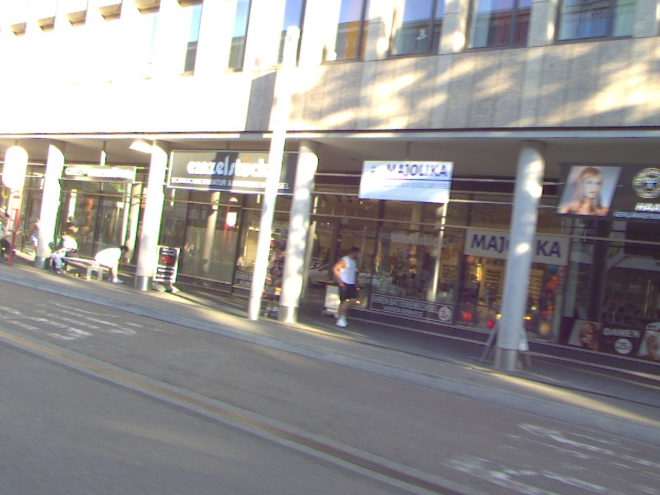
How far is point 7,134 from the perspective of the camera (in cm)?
2038

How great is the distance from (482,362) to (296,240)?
15.7 feet

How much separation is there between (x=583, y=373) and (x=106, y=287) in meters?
12.0

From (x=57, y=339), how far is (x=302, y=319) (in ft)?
20.3

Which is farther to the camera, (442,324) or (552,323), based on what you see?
(442,324)

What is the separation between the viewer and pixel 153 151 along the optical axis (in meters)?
16.0

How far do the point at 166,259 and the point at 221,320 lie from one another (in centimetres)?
546

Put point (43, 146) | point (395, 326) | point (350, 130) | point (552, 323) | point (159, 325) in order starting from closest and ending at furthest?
point (159, 325), point (350, 130), point (552, 323), point (395, 326), point (43, 146)

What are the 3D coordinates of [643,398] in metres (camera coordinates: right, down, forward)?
(4.78, 2.21, 8.18)

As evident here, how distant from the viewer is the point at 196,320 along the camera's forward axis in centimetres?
1103

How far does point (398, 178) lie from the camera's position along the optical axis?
445 inches

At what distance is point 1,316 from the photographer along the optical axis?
33.7 ft

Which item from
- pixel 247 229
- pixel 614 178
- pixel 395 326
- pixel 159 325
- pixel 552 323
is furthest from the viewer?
pixel 247 229

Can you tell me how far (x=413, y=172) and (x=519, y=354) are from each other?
3907 millimetres

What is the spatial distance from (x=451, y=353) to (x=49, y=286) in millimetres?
9363

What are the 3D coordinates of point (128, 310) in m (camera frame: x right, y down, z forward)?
(-3.98, 1.24, 12.22)

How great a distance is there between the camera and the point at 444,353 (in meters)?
10.7

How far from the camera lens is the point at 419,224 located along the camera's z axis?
16.7m

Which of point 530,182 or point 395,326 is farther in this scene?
point 395,326

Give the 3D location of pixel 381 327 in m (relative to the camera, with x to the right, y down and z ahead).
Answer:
(1.29, 1.91, 14.23)

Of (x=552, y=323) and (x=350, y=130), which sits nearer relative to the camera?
(x=350, y=130)

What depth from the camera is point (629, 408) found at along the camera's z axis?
739 centimetres

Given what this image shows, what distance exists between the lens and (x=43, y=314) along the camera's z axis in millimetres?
10776
